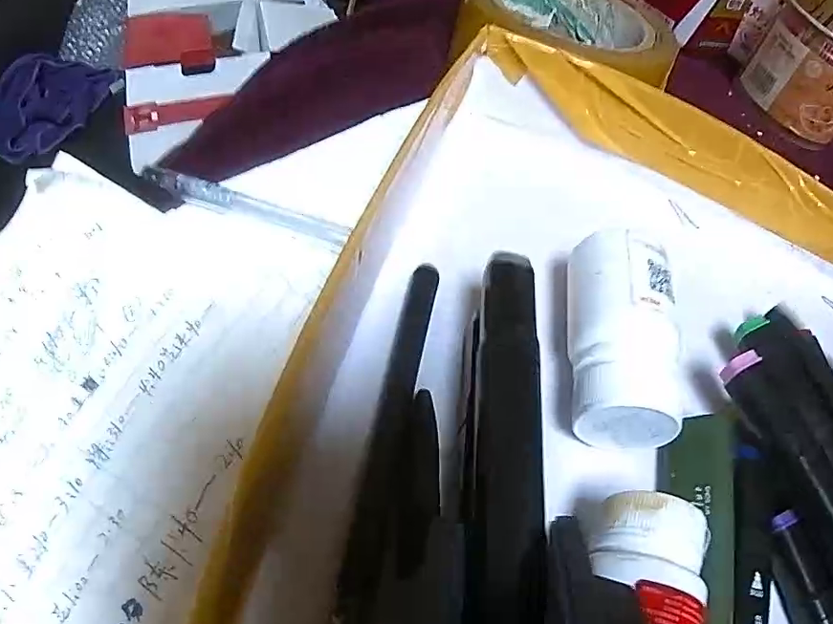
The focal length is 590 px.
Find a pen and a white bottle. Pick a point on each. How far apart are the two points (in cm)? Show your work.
Pen: at (189, 188), depth ≈ 16.8 cm
White bottle: at (625, 344), depth ≈ 15.3 cm
Difference across the image ≈ 14.6 cm
Depth difference = 16.8 - 15.3 = 1.5 cm
Total distance = sqrt(difference across the image^2 + depth difference^2) = sqrt(14.6^2 + 1.5^2) = 14.7 cm
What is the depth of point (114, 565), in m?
0.117
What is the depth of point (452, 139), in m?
0.202
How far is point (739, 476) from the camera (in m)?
0.162
